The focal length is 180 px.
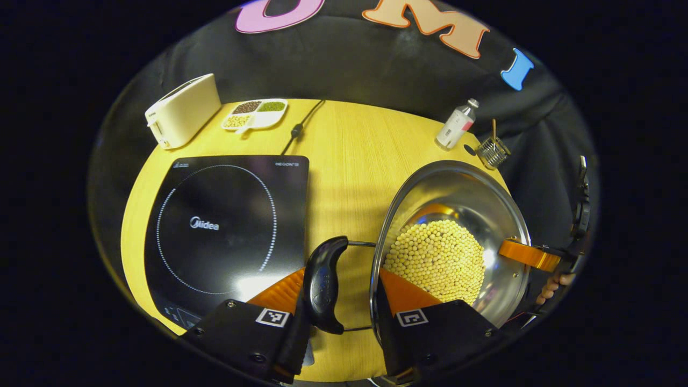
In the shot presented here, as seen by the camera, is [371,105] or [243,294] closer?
[243,294]

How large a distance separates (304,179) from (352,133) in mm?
219

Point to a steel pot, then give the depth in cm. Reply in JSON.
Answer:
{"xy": [483, 193], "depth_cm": 17.7}

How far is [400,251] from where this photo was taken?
18.1 cm

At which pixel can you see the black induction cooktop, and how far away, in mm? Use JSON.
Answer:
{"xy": [226, 226], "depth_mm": 172}

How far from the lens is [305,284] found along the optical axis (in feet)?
0.341

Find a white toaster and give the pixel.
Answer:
(183, 110)

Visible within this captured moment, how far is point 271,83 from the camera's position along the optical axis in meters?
0.364

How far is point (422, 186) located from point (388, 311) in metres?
0.138

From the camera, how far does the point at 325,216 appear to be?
25.9 cm

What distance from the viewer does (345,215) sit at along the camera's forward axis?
0.266 m

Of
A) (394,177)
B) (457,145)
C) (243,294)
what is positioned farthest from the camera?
(457,145)

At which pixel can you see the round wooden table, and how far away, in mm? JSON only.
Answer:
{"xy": [350, 145], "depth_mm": 354}

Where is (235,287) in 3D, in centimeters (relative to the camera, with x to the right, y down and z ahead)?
(-12.2, 11.6, 13.7)

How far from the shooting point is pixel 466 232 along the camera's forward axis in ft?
0.673

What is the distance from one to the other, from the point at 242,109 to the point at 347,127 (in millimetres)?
299

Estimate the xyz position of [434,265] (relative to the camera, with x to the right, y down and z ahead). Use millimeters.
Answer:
(109, 96, 173)

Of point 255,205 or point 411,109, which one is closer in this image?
point 255,205

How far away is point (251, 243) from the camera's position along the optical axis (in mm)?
170

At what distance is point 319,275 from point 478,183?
0.216 m

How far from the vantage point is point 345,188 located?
0.959 feet
